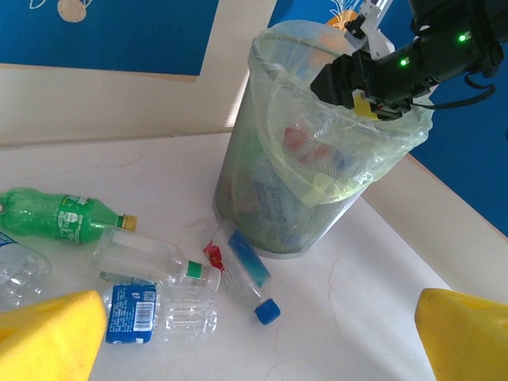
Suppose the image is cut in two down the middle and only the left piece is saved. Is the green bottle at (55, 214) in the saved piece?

Yes

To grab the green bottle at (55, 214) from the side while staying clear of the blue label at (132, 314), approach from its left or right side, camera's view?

Left

